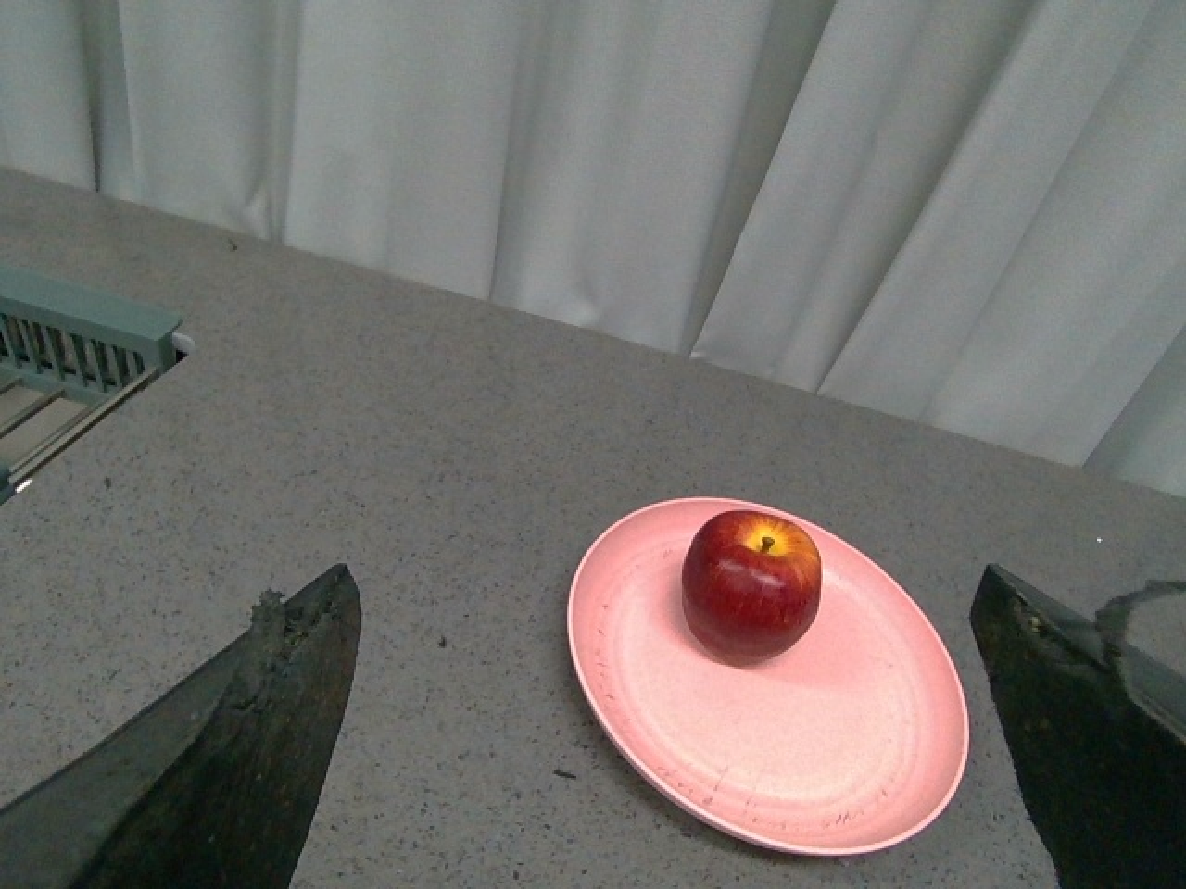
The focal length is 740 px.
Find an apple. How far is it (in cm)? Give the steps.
Pixel: (751, 582)
Endpoints: (752, 510), (752, 663)
Apparent span = 663 − 510 = 153 px
Actual span ≈ 8.3 cm
Distance from the camera = focal length × actual span / apparent span = 740 × 8.3 / 153 = 40.1 cm
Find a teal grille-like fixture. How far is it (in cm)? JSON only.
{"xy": [75, 350], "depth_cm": 57.5}
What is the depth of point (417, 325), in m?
0.645
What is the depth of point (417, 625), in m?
0.401
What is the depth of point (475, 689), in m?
0.378
